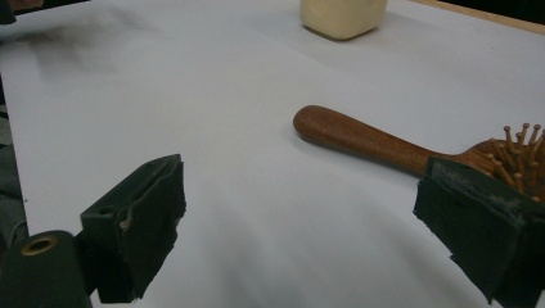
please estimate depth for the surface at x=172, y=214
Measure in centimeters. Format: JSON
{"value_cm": 8.2}
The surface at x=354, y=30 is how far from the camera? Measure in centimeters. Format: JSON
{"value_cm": 30.9}
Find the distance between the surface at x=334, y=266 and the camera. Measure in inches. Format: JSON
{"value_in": 5.5}
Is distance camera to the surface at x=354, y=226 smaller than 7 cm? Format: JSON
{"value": false}
